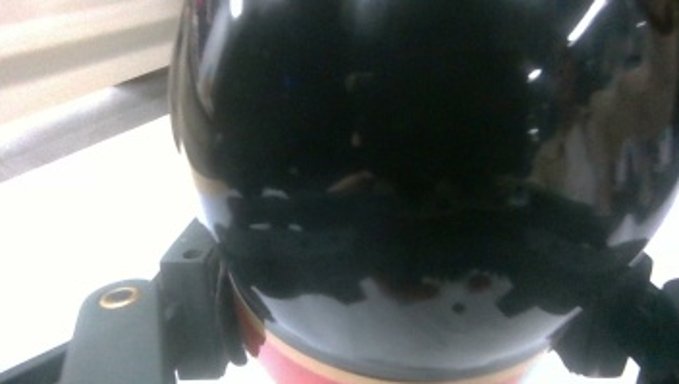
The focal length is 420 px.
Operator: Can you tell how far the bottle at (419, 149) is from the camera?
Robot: Approximately 48 millimeters
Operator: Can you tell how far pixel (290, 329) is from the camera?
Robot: Approximately 70 millimeters
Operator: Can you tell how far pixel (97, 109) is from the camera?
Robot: Approximately 1717 millimeters
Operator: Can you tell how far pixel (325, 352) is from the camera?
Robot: Approximately 69 millimeters
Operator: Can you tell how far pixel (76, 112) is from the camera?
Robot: Approximately 1682 millimeters
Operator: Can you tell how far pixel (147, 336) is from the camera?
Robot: Approximately 63 millimeters
